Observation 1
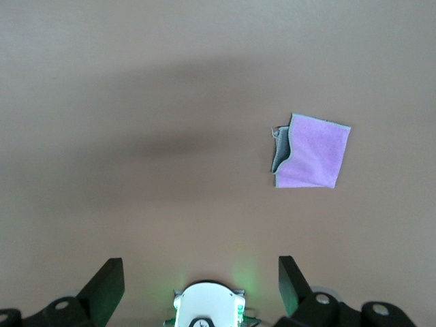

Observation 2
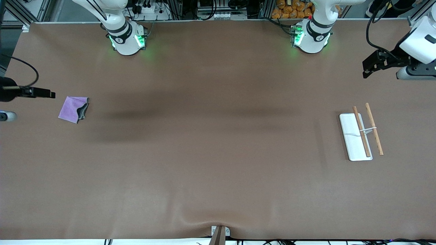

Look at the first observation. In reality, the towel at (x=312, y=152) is 13.1 centimeters wide.
